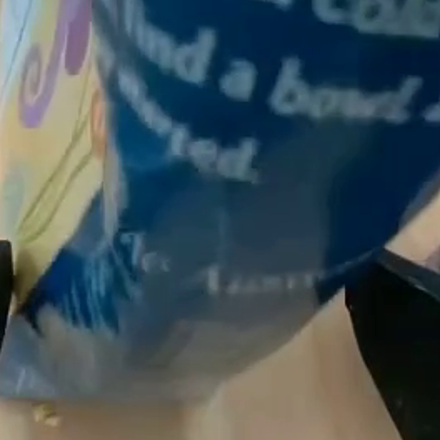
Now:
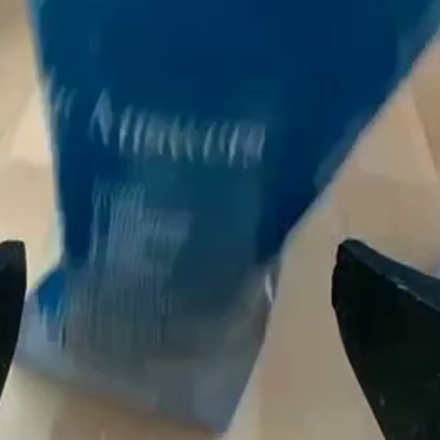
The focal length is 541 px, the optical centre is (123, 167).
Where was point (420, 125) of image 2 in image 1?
hidden
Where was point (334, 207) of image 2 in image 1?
hidden
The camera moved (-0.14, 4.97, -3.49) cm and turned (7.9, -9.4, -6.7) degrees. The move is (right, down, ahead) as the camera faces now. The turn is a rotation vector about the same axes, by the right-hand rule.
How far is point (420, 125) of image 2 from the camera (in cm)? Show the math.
Match in image 1: hidden, so can't triangulate
Depth ≈ 27.2 cm
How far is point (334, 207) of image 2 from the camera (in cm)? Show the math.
Match in image 1: hidden, so can't triangulate
Depth ≈ 23.0 cm
